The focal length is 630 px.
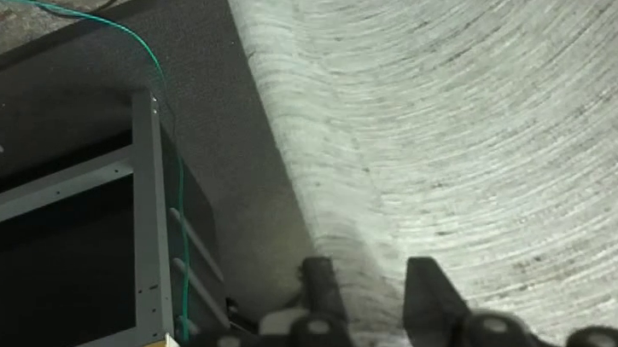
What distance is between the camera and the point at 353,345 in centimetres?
12.1

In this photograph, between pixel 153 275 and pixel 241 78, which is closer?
pixel 153 275

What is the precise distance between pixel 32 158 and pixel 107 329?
0.668m

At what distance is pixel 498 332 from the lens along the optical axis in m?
0.127

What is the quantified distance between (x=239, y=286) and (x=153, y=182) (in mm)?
941

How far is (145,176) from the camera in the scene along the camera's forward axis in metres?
1.402

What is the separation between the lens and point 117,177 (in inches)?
58.50

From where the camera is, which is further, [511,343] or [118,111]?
[118,111]

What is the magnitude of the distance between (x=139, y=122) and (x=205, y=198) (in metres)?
0.414

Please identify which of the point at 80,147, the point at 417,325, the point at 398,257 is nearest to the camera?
the point at 417,325

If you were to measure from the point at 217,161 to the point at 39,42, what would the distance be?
0.577 m

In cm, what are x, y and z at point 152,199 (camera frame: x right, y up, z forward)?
(-34.1, -5.5, 133.7)

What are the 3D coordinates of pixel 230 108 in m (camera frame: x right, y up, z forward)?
(-0.212, 0.173, 1.688)

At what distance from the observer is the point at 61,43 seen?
146.8 centimetres

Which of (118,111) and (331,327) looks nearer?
(331,327)

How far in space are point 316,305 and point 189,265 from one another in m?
1.298

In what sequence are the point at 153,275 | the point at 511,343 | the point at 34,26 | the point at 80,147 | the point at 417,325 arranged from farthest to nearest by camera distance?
the point at 80,147 > the point at 34,26 > the point at 153,275 > the point at 417,325 > the point at 511,343

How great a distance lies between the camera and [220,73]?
1.606 metres

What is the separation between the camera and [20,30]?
4.694 ft

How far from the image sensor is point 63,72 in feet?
4.978

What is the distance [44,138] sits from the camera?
163.3cm

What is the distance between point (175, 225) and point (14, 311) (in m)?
0.450

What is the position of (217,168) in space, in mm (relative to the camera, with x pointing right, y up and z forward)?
(-269, 15, 1818)
